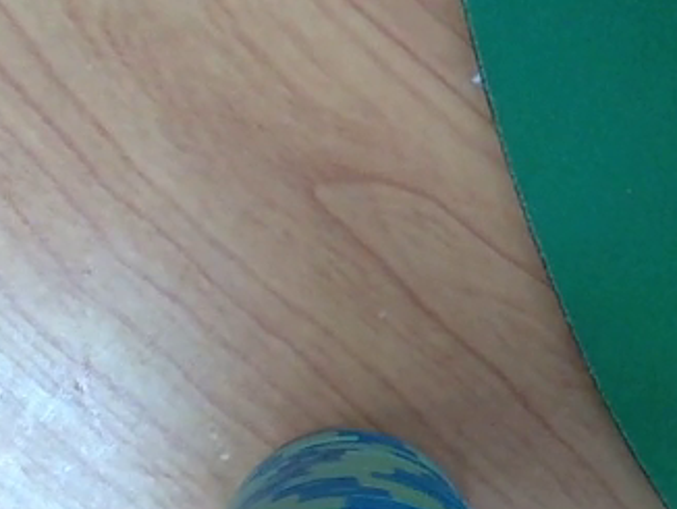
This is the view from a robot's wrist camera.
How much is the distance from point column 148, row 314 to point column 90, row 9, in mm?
46 mm
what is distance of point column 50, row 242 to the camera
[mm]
126 mm
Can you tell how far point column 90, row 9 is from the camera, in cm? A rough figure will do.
12 cm
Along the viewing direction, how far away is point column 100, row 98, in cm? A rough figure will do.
13 cm
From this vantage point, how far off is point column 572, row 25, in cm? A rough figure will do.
12 cm
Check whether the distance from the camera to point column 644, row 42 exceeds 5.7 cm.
yes
